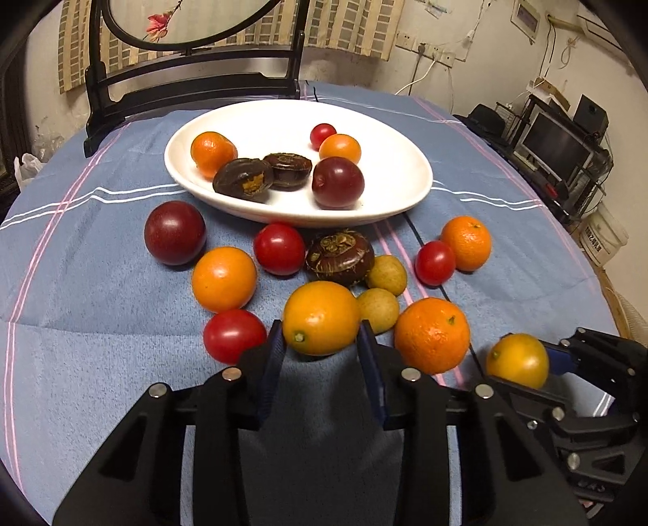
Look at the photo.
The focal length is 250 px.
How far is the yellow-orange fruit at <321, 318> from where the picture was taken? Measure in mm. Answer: 101 mm or so.
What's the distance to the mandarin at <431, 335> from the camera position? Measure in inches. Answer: 4.3 in, roughly.
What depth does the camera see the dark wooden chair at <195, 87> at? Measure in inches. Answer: It's about 11.1 in away.
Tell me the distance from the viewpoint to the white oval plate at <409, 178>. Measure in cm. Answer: Its depth is about 22.4 cm.
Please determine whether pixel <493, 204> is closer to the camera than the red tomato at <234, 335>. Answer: No
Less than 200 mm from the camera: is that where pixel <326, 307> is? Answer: Yes
